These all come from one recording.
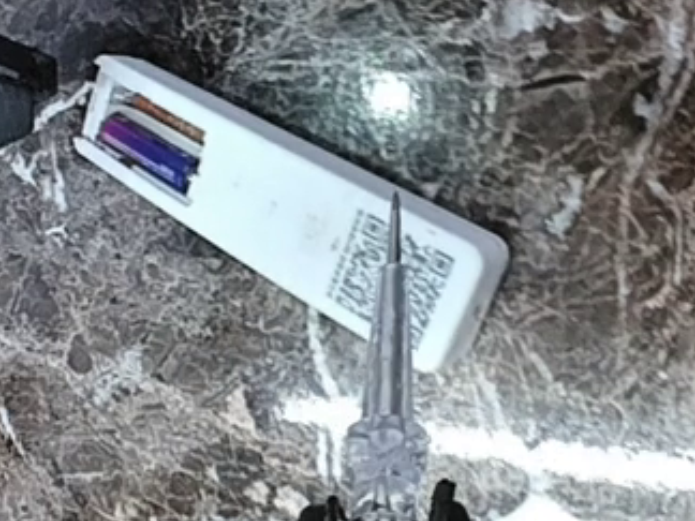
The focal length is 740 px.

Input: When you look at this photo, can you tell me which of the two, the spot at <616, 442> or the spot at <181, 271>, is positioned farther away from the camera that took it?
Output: spot at <181, 271>
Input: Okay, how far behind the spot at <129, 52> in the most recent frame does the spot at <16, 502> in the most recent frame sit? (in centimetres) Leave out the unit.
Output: 8.0
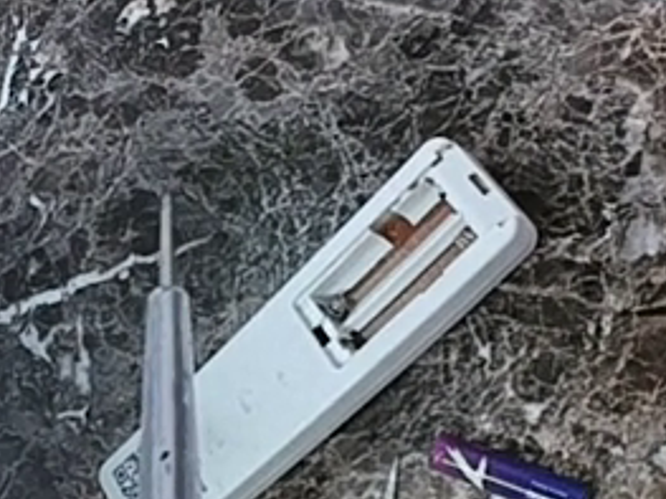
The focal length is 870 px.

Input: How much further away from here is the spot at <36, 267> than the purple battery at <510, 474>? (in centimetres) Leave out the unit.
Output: 11.0
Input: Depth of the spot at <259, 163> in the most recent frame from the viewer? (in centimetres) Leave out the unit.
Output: 27.3
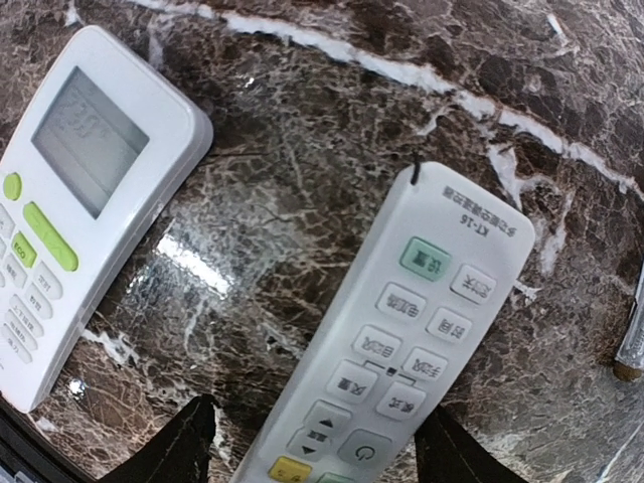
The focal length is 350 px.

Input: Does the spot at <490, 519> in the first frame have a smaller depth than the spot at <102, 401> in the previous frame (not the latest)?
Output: yes
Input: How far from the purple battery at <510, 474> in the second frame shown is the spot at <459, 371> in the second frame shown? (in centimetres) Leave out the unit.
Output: 3.3
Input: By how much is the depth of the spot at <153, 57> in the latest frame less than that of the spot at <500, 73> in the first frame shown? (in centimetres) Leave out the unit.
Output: 9.4
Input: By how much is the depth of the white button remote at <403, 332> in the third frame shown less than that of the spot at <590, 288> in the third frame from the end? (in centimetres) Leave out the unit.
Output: 9.7
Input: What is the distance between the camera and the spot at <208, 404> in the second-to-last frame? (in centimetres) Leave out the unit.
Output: 24.1
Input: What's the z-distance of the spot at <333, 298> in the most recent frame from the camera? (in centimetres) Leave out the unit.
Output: 9.4
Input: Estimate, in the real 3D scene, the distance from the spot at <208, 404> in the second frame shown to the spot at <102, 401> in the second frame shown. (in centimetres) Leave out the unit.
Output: 6.6
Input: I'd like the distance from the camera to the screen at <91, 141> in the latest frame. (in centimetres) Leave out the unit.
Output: 7.5
